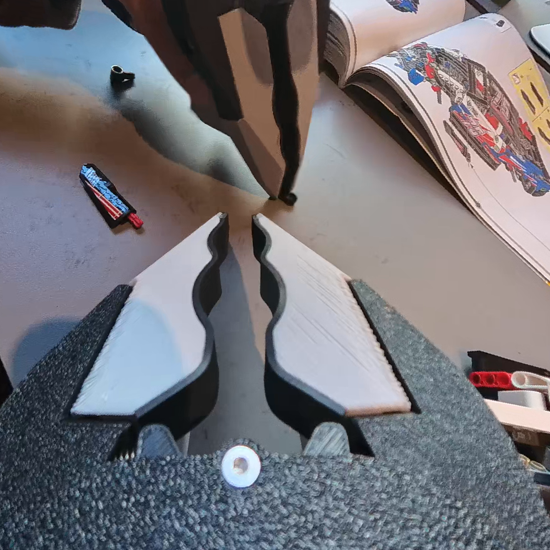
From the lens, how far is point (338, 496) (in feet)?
0.170

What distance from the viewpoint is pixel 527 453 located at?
0.165 meters

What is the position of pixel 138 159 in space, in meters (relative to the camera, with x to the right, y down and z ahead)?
(-0.082, -0.069, 0.188)

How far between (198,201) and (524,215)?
255 millimetres

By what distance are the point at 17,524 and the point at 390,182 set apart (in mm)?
258

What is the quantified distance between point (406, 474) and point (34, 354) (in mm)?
146

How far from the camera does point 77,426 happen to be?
60 millimetres

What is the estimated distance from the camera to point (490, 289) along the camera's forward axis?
9.40 inches

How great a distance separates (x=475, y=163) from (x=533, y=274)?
0.092m

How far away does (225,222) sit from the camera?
0.128 m

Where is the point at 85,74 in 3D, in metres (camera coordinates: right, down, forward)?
(-0.124, -0.131, 0.198)

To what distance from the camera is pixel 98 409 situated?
0.204ft

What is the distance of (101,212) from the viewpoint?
0.167 meters

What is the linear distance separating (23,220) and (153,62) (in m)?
0.145

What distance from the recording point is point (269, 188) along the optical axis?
0.195m

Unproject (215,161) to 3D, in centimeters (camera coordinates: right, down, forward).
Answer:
(-3.9, -7.3, 20.6)

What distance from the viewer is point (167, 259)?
0.336ft

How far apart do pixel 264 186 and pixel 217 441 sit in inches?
5.28
